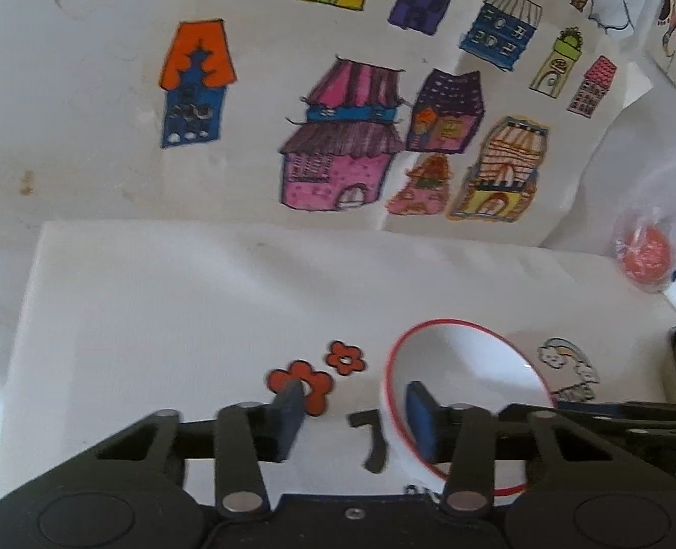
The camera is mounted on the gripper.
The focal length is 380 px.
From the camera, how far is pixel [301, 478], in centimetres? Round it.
about 14 centimetres
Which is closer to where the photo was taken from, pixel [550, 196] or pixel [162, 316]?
pixel [162, 316]
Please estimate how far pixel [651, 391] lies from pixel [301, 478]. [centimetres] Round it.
about 30 centimetres
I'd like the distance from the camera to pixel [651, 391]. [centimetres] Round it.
about 23 centimetres
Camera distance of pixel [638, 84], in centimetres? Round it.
about 23 centimetres
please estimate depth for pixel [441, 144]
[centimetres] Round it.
about 26 centimetres
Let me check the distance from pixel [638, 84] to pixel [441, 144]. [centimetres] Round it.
about 21 centimetres
